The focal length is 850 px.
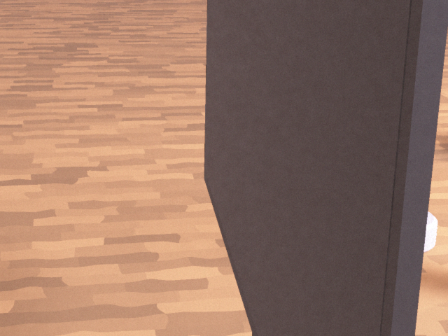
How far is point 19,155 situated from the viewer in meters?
1.338

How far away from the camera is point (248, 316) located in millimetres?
565

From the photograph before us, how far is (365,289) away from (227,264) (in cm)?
67.8

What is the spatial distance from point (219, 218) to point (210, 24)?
0.175 metres

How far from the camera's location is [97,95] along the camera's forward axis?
5.661 feet

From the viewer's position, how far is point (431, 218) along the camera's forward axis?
40.39 inches

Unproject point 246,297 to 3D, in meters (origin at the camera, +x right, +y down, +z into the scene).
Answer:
(0.015, 0.087, 0.572)

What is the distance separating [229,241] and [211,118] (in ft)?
0.493

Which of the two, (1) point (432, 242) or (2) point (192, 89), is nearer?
(1) point (432, 242)

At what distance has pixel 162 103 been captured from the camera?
1.678m

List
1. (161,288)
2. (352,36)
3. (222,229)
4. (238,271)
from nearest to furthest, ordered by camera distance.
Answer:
(352,36) → (238,271) → (222,229) → (161,288)

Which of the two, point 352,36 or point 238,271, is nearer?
point 352,36

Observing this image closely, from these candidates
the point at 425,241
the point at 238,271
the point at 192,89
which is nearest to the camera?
the point at 238,271

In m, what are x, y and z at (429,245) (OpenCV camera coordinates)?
(0.243, 0.092, 1.009)

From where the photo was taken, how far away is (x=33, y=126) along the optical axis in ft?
4.910

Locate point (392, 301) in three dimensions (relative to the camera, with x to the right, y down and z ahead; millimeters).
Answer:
(53, 42, 268)

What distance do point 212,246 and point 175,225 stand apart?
0.267ft

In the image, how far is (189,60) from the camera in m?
2.094

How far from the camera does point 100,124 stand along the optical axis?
1.516m

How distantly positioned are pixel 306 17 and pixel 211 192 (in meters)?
0.403

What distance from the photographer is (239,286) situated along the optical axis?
608 millimetres

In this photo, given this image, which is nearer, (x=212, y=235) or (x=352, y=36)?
(x=352, y=36)

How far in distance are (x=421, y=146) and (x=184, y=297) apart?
0.661 m
